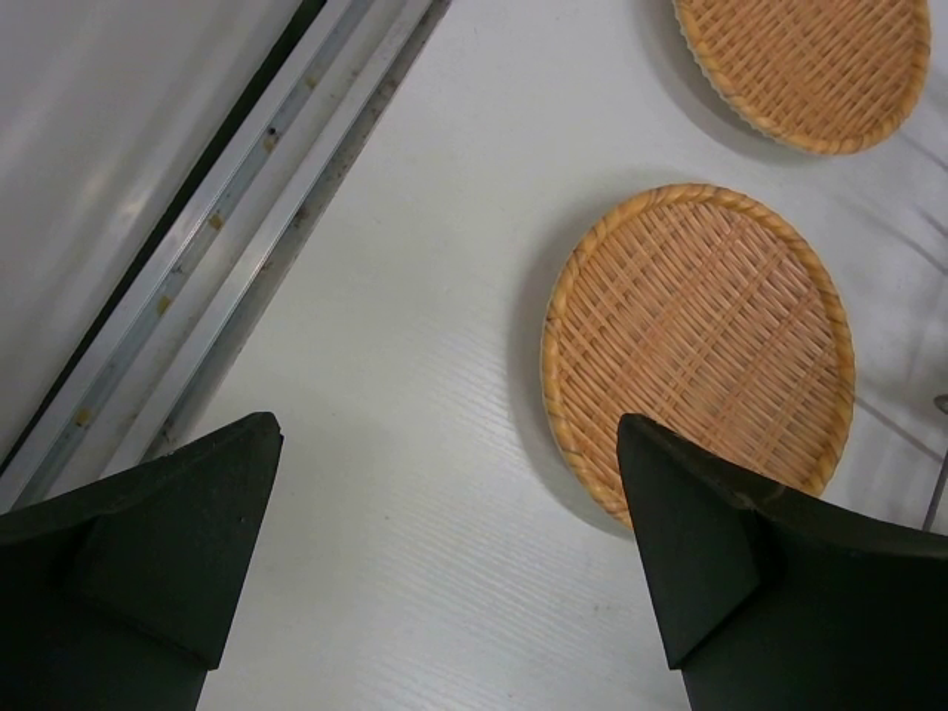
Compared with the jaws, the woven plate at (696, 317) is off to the right.
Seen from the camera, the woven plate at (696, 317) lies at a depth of 285 mm.
